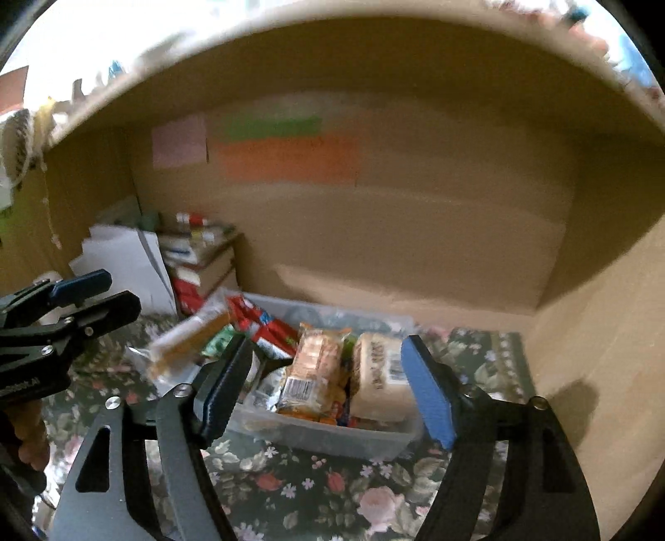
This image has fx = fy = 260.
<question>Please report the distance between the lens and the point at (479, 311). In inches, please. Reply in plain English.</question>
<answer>The point at (479, 311) lies at roughly 14 inches from the camera.</answer>
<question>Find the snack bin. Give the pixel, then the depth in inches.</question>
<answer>(333, 437), 7 inches</answer>
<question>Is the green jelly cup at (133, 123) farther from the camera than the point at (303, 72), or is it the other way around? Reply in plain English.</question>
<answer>The camera can't see the green jelly cup from here.</answer>
